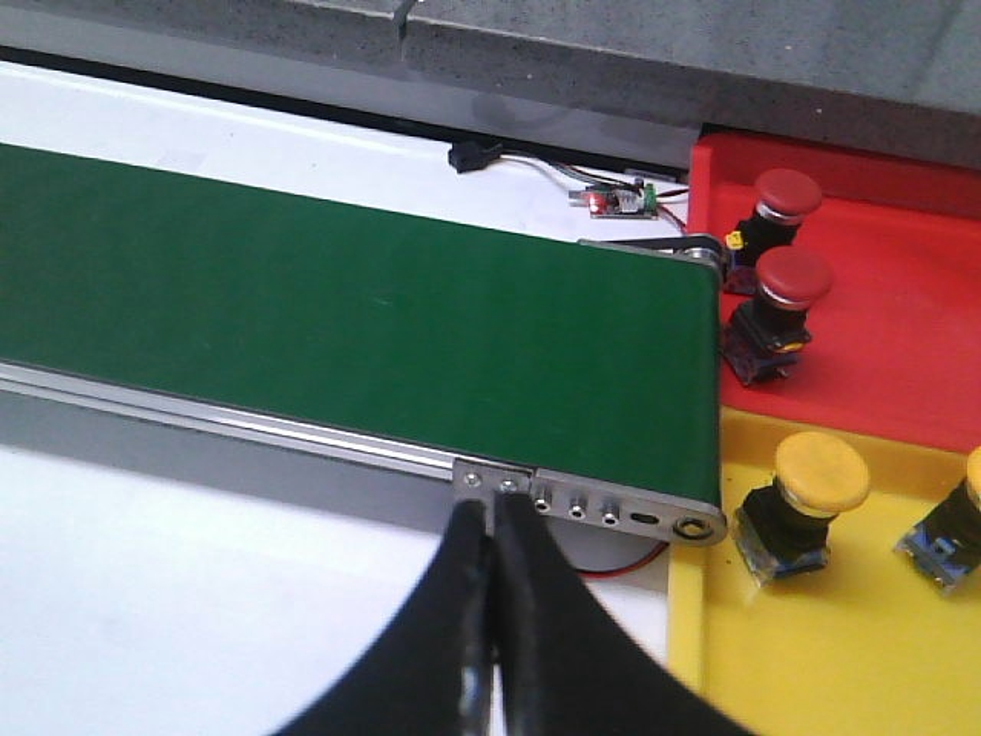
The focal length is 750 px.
Question: To push the red button at (788, 190) off the farther of the photo's left and right edges, which side of it do I poke, right or left?
Answer: right

Question: If each object's y is its pixel distance from the top edge of the image, which is farther from zero, the red button at (788, 190) or the yellow button at (819, 468)?
Answer: the yellow button

Question: If a marble started at the red tray at (891, 367) and rolled straight toward the right edge of the photo, would it cross the photo's centre line?
Answer: no

